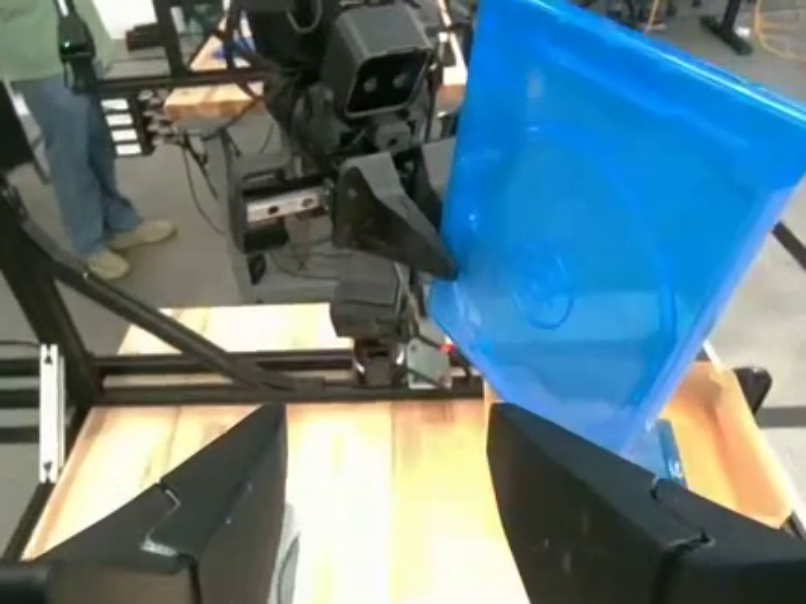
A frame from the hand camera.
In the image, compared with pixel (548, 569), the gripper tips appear higher.
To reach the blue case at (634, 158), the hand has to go right.
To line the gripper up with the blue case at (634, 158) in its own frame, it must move 39 mm up.
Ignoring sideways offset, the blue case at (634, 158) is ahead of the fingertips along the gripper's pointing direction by 108 mm.
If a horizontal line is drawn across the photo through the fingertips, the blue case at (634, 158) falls above it.
